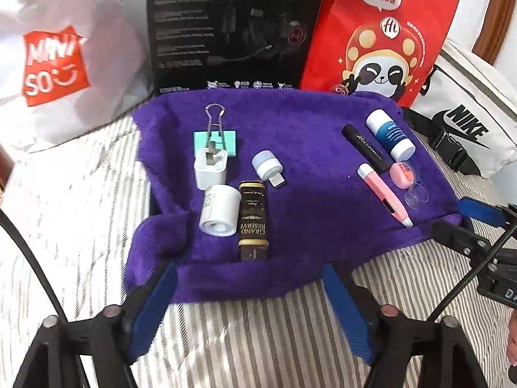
What is the maximum extent of the USB light (cm)?
=> Somewhere around 3.5 cm.
how wide the USB light is (cm)?
=> Something like 2.3 cm.
I'd like to know which is nearer the camera: the USB light or the purple towel.
=> Pretty sure it's the USB light.
Work out which of the white charger and the striped bedsheet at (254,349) is closer to the camera.
=> The striped bedsheet is closer.
How far are the white charger at (210,167) and the USB light at (269,166) from each other (cm)?
=> It's about 5.2 cm.
How far is the white cylinder at (219,211) to the striped bedsheet (cm)?
=> My estimate is 10.5 cm.
